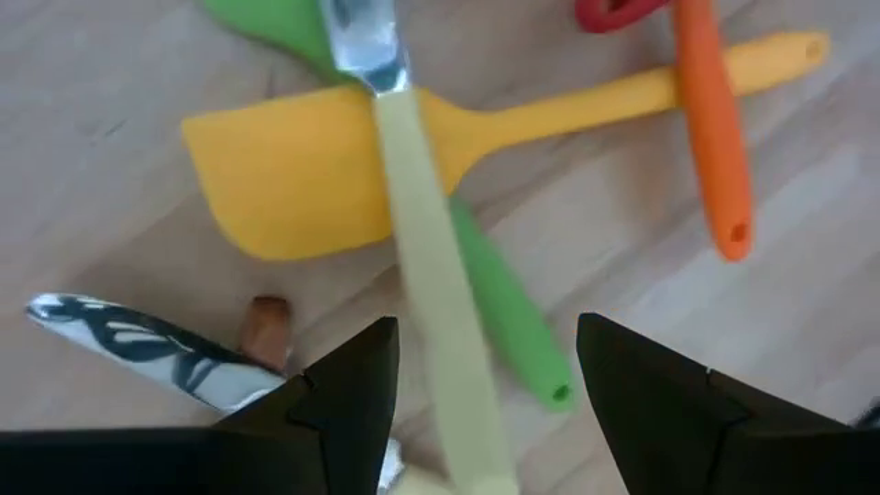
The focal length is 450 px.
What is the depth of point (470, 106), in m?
0.124
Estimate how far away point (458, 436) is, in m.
0.104
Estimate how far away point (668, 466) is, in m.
0.070
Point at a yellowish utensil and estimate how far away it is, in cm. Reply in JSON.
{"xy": [285, 151], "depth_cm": 9.5}
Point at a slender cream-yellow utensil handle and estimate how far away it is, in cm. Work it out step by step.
Position in the image: (435, 279)
Edge pixels: (408, 303), (470, 289)
Size in the image = sqrt((470 - 408)^2 + (303 - 289)^2) = 64 px
Real size ≈ 1.4 cm
Depth = focal length * real size / size in the image = 450 * 1.4 / 64 = 9.8 cm
